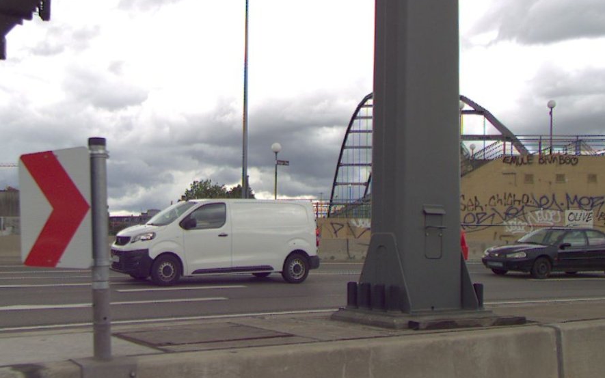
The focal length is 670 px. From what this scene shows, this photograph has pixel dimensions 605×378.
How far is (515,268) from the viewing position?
21.6 m

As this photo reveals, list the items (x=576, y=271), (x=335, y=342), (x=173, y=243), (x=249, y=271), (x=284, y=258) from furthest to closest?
(x=576, y=271) → (x=249, y=271) → (x=284, y=258) → (x=173, y=243) → (x=335, y=342)

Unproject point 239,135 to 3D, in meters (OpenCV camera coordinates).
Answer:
(-2.28, -1.83, 24.09)

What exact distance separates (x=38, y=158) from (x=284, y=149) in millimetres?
30074

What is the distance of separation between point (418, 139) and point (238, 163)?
1939cm

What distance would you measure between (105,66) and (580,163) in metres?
33.2

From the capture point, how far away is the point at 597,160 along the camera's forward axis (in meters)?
33.3

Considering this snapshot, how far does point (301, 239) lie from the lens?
631 inches

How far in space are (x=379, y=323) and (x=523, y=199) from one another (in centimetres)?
3000

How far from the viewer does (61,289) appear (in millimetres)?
12112

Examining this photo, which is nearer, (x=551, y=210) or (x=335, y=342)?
(x=335, y=342)

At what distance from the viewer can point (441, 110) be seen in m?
5.00

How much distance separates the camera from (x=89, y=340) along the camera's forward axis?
762 centimetres

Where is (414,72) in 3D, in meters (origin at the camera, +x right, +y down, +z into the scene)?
(0.73, -0.76, 4.84)

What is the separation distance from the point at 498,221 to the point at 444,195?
28918mm

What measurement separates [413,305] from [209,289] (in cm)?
855

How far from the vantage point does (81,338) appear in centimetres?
764

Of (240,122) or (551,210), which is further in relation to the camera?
(551,210)

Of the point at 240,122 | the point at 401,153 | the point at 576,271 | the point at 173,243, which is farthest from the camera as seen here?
the point at 240,122

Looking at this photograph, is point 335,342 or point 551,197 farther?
point 551,197

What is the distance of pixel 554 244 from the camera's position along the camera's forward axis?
2041 cm

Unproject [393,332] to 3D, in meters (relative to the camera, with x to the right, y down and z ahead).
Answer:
(0.52, 0.82, 4.12)

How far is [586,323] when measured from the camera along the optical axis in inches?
196
